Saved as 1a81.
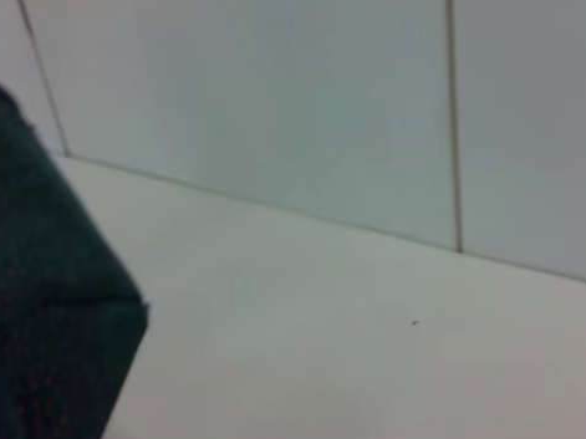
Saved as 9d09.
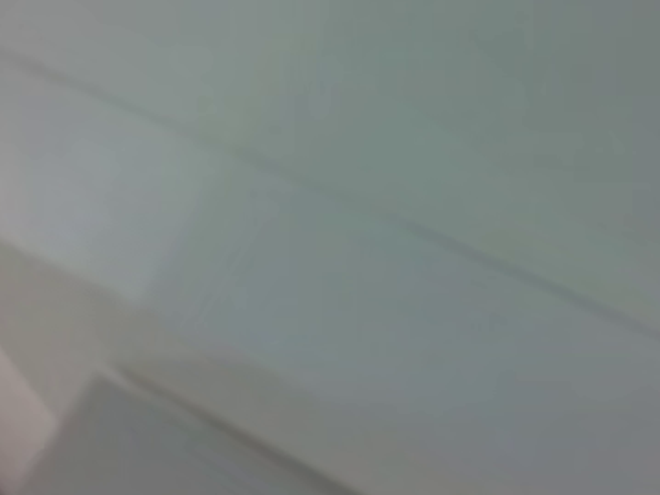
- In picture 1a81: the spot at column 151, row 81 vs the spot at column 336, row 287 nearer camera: spot at column 336, row 287
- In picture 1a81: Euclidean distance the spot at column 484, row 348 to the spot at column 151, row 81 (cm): 30.2
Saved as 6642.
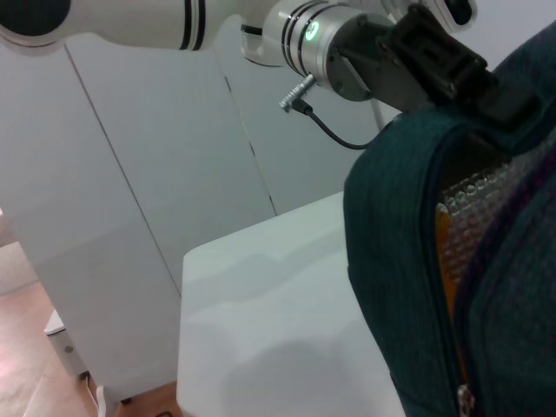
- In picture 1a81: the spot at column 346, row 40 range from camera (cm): 41.4
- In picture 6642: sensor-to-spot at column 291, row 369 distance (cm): 45.8
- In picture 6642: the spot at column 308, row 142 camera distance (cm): 153.6
